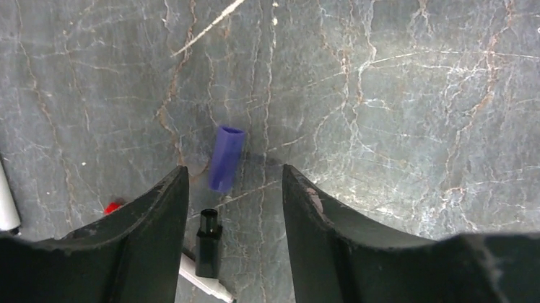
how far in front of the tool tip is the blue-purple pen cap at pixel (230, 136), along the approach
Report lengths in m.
0.010m more.
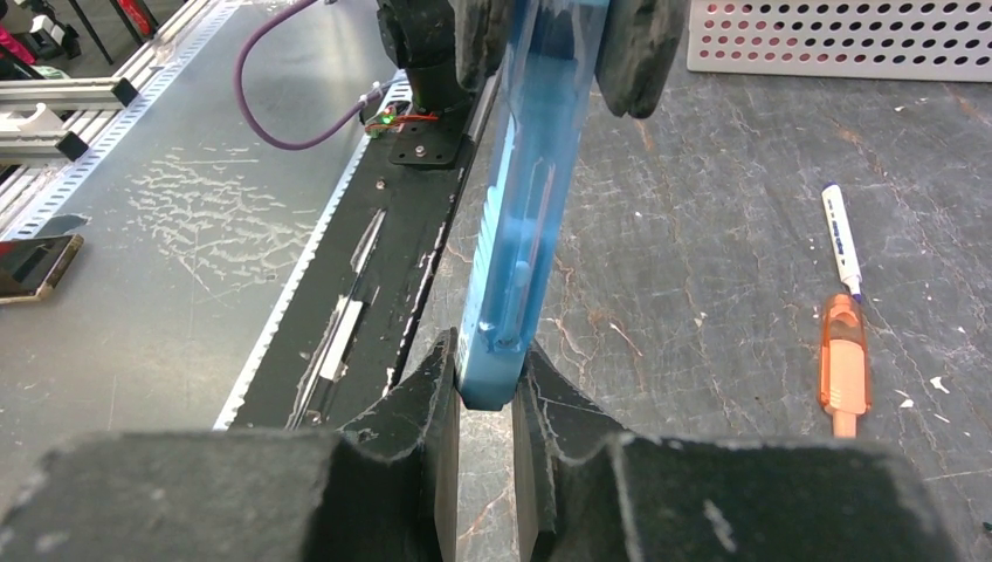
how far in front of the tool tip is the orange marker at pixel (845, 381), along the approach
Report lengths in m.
0.067m more.
